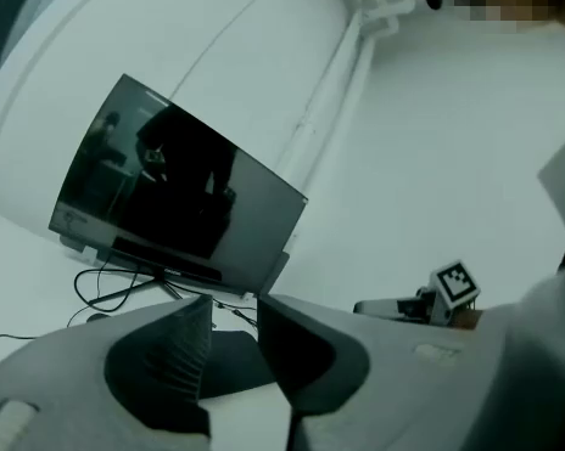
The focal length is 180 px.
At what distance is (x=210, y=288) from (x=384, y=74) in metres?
1.851

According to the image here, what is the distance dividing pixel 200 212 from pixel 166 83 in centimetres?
45.8

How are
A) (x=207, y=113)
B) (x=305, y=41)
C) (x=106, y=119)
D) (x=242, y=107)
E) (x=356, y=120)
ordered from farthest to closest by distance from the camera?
(x=356, y=120) > (x=305, y=41) > (x=242, y=107) > (x=207, y=113) > (x=106, y=119)

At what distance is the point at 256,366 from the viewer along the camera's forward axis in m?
0.419

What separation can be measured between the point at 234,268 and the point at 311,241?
25.68 inches

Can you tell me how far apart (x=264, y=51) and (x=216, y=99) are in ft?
1.107

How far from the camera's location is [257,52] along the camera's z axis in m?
0.569

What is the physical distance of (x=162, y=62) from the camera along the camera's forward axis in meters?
0.372

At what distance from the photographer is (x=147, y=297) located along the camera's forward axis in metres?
0.399

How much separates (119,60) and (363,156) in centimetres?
127.5

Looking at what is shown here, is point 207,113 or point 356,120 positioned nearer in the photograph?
point 207,113

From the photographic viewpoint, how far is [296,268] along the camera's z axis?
1.089 meters

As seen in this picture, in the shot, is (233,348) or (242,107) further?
(242,107)

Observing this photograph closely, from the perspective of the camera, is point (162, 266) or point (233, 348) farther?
point (233, 348)

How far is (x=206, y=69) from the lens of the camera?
47.5 centimetres

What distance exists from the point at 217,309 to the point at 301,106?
0.941 meters

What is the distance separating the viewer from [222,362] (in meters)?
0.368

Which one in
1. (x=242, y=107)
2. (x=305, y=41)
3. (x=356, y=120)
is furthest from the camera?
(x=356, y=120)

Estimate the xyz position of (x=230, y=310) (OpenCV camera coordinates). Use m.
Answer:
(-0.171, 0.305, 0.608)

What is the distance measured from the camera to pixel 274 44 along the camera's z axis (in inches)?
23.65

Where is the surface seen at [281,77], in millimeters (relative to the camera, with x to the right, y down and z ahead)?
(27, -656, 678)

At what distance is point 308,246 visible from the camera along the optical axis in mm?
1101

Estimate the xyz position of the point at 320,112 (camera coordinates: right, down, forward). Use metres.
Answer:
(0.203, -0.531, 0.795)
